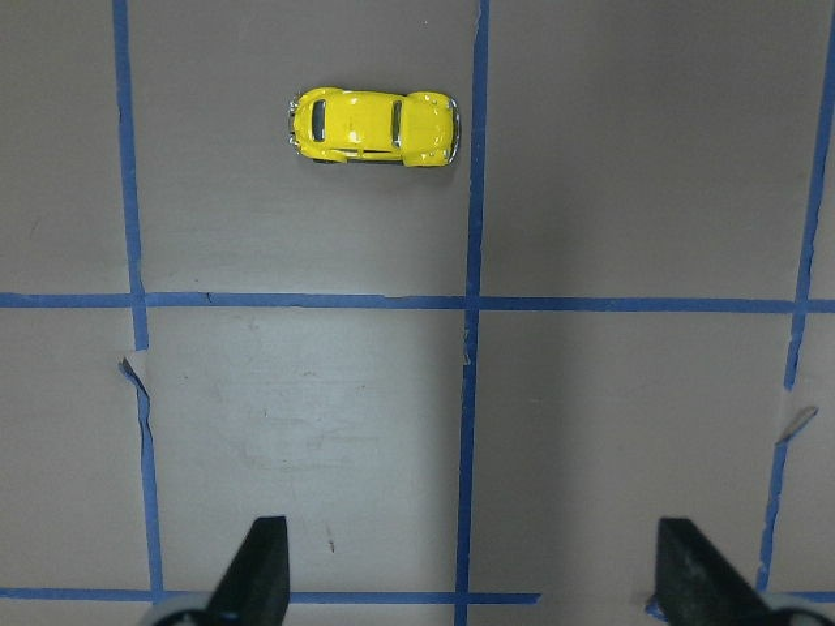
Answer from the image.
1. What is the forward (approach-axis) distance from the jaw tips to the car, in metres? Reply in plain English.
The approach depth from the fingertips to the car is about 0.241 m.
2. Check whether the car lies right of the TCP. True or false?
False.
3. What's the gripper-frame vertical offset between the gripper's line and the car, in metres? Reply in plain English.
The gripper's vertical error to the car, expressed in its own frame, is 0.152 m up.
